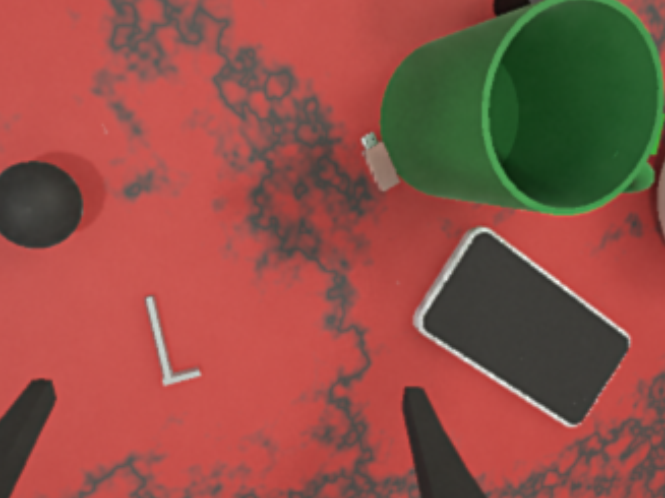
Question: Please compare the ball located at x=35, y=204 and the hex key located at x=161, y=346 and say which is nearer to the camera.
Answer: the ball

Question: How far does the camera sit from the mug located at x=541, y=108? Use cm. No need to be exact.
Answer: 32 cm

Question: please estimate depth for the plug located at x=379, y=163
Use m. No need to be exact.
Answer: 0.31 m

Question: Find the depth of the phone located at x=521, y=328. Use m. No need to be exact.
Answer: 0.36 m

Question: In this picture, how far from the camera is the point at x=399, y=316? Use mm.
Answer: 336 mm

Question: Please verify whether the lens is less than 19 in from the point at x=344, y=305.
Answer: yes

